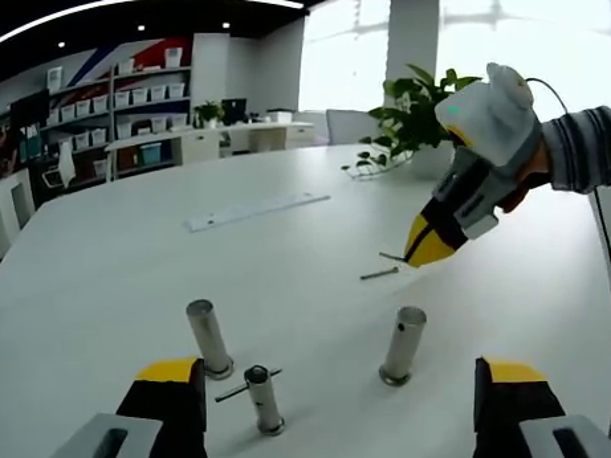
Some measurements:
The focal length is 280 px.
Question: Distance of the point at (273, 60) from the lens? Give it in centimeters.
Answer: 480.3 cm

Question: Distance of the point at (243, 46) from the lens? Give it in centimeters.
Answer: 487.5 cm

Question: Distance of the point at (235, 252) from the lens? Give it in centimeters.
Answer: 36.9 cm

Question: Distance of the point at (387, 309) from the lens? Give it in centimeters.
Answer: 26.4 cm

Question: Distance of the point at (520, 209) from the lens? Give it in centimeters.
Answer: 58.4 cm

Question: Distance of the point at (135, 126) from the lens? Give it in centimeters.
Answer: 413.6 cm

